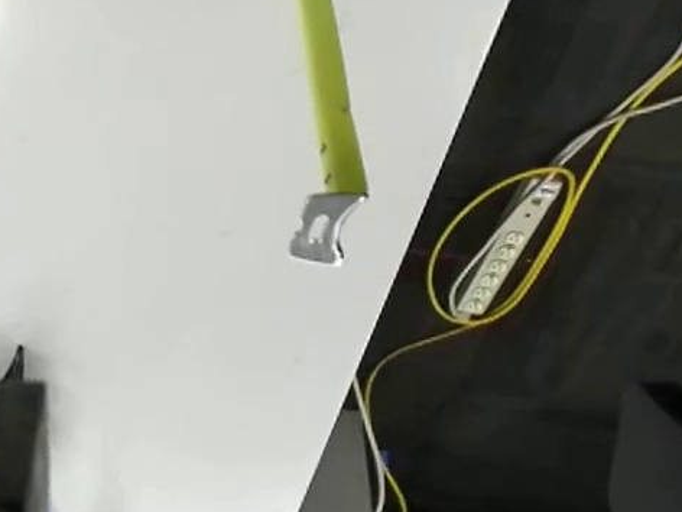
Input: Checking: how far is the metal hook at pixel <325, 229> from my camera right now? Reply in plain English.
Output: Roughly 0.25 m.
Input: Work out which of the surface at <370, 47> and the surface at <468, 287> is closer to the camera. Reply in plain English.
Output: The surface at <370, 47>.
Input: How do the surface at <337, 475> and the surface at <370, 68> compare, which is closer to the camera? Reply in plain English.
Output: Looks like the surface at <370, 68>.
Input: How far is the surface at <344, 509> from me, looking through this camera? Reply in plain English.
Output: Roughly 2.05 m.
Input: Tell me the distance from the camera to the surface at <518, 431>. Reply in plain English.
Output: The camera is 2.50 m from the surface at <518, 431>.
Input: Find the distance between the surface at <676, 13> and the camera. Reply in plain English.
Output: Looks like 1.80 m.
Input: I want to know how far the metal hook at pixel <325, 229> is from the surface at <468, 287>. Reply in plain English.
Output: About 1.93 m, straight-line.
